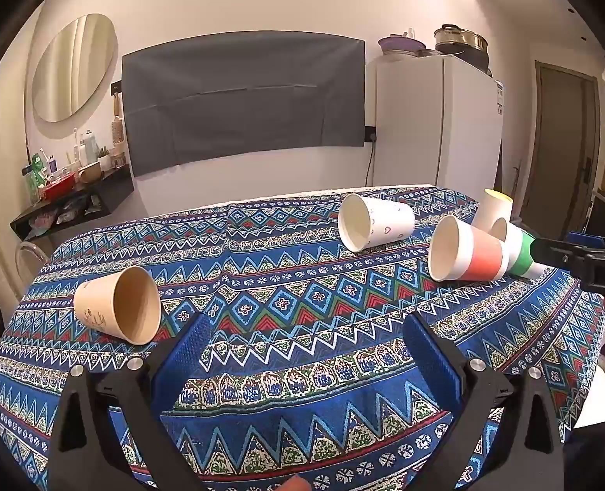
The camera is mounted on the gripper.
Find the real distance, not the image one, between the grey cloth @ (244, 98) and the white fridge @ (434, 121).
(A) 127 centimeters
(B) 80 centimeters
-> B
Estimate the camera's range to the patterned tablecloth @ (289, 343).
(A) 19 centimeters
(B) 12 centimeters
-> A
closer to camera: the grey cloth @ (244, 98) or the tan cup @ (119, 304)?
(A) the tan cup
(B) the grey cloth
-> A
Q: distance between the white heart cup @ (376, 227) and the red-banded cup @ (469, 256)?
(A) 11 centimeters
(B) 4 centimeters
(C) 2 centimeters
(D) 6 centimeters
-> A
